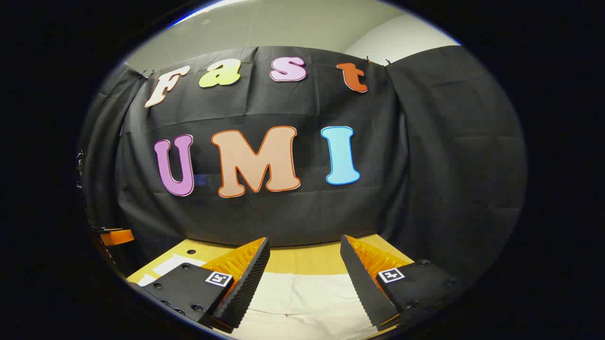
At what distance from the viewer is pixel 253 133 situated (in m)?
0.564

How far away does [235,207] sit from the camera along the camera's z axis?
1.880 feet

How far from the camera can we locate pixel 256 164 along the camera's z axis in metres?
0.572

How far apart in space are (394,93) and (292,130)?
76.2 centimetres

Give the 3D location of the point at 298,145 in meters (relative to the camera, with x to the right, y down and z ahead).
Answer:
(-0.015, -0.133, 0.608)

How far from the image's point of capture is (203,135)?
0.516 metres

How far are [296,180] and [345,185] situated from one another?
0.717ft

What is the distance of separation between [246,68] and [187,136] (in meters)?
0.473

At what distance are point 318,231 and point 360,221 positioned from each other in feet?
0.694

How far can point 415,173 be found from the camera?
0.661m

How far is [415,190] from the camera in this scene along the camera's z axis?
0.657 meters

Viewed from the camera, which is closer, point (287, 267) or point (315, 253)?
point (287, 267)

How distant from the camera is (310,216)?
0.627m

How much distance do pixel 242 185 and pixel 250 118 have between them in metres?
0.317

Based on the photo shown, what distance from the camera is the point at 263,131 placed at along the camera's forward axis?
1.879 feet

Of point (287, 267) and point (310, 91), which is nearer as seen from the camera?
point (287, 267)

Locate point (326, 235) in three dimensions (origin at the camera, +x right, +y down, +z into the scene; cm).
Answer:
(11.3, 32.5, 64.7)

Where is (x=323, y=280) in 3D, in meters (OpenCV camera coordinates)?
(0.074, 0.426, 0.405)

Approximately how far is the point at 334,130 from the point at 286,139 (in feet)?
0.719

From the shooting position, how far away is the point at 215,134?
528 millimetres
